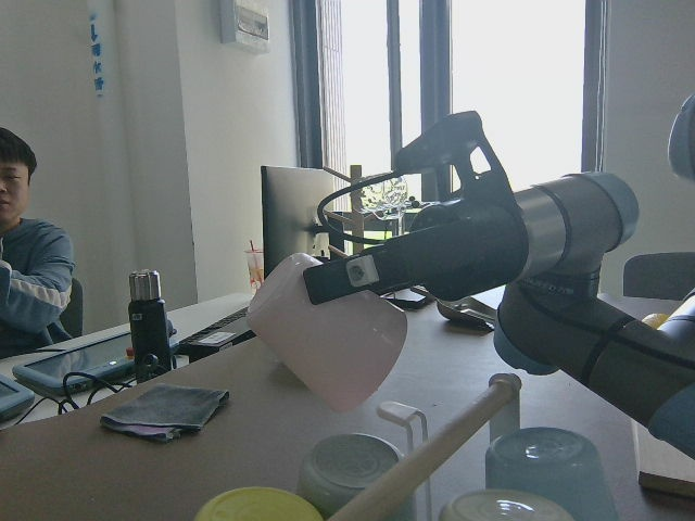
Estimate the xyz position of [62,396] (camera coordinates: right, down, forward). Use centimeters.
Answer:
(-56.9, 26.6, 100.4)

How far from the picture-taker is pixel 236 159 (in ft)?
9.042

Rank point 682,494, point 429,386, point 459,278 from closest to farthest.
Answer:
point 459,278
point 682,494
point 429,386

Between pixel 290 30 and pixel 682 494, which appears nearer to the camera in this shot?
pixel 682 494

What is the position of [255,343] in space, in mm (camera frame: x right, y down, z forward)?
(-180, 156, 983)

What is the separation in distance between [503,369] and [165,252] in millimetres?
2113

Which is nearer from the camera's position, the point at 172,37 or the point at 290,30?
the point at 172,37

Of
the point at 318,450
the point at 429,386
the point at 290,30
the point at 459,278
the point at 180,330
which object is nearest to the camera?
the point at 318,450

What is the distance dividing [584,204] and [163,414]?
0.564 meters

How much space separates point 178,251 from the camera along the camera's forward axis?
99.27 inches

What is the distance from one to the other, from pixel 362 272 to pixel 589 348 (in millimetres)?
210

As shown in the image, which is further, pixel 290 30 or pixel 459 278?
pixel 290 30

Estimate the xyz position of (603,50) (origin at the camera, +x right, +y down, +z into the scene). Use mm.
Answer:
(1168, -977, 2306)

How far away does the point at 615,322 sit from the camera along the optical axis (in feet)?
1.252

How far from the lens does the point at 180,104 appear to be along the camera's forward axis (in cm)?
240.4

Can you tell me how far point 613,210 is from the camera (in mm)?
382

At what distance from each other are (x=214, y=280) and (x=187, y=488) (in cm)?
217.9

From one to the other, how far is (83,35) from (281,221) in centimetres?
200.3

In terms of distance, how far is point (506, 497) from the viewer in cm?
22.4

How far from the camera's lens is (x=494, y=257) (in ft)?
1.129

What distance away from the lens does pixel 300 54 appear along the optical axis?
323.2 centimetres

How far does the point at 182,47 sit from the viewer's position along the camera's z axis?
7.887 ft

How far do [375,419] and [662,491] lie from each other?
0.318 m
